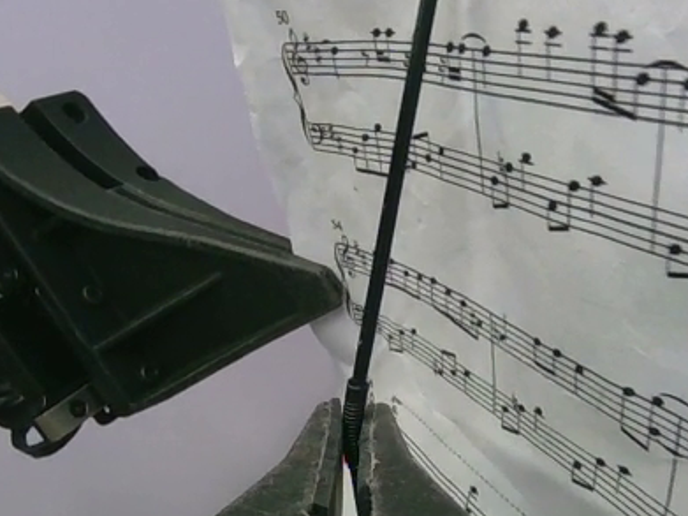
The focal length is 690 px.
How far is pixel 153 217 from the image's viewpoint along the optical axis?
0.208 m

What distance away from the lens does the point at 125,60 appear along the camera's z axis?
76.3cm

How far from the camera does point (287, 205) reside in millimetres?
192

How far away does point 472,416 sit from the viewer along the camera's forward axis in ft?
0.509

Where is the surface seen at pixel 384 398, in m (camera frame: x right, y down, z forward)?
(0.011, 0.040, 0.191)

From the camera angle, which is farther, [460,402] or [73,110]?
[73,110]

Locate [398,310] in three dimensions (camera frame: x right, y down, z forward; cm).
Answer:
(1.4, 1.3, 16.9)

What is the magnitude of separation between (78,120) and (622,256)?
19.3cm

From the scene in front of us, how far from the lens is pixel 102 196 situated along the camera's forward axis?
0.692 ft

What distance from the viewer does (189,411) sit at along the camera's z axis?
2.861 ft

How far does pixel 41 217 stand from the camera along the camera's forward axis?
213 millimetres

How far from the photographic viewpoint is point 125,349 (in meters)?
0.219

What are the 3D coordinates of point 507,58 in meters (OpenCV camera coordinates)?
(0.027, -0.032, 0.114)

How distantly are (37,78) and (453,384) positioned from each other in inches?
26.89

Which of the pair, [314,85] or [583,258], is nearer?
[583,258]

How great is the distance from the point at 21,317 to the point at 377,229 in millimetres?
122

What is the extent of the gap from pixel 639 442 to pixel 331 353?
4.33 inches

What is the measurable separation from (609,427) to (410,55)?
0.078 metres

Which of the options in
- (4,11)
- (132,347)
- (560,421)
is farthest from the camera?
(4,11)

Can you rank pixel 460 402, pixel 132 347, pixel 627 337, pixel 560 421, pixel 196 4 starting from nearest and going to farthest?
pixel 627 337 < pixel 560 421 < pixel 460 402 < pixel 132 347 < pixel 196 4

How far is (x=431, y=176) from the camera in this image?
14.2 cm

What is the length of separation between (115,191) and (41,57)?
0.579 meters
